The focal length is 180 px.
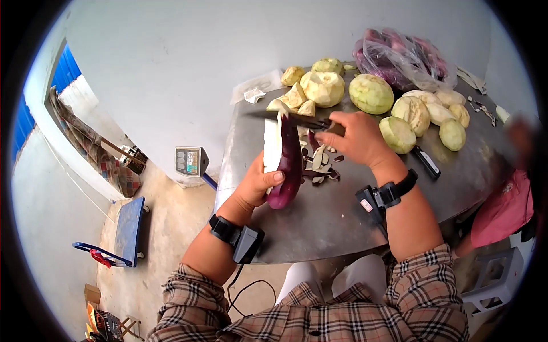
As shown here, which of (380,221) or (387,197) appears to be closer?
(387,197)

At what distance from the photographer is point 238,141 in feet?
1.696

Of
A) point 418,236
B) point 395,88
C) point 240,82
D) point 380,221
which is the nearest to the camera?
point 418,236

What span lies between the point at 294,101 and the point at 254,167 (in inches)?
11.81

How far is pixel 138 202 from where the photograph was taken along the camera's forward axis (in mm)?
1494

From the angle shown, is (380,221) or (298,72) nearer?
(380,221)

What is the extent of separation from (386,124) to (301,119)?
0.228 metres

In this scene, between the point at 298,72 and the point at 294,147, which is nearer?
the point at 294,147

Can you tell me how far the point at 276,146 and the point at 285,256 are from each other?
19.9cm

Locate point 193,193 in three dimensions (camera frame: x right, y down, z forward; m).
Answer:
(-0.809, 0.220, 1.535)

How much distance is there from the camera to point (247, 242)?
265mm

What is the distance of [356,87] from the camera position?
425 millimetres

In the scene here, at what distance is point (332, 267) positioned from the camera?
35.67 inches

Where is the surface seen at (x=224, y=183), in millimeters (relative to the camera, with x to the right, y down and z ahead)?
(-135, 34, 426)

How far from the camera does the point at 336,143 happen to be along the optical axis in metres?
0.251

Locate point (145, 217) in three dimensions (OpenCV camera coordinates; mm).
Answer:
(-1464, 524, 1473)

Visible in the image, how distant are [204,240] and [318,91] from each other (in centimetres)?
46.1

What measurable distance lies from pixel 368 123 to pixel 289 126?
0.129 m

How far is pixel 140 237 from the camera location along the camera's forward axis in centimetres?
133.1

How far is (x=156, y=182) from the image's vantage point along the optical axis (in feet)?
6.046

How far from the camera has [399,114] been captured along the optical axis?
36.4 cm

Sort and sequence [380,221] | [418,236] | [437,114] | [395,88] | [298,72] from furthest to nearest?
[298,72], [395,88], [437,114], [380,221], [418,236]

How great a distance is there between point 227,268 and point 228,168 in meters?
0.260
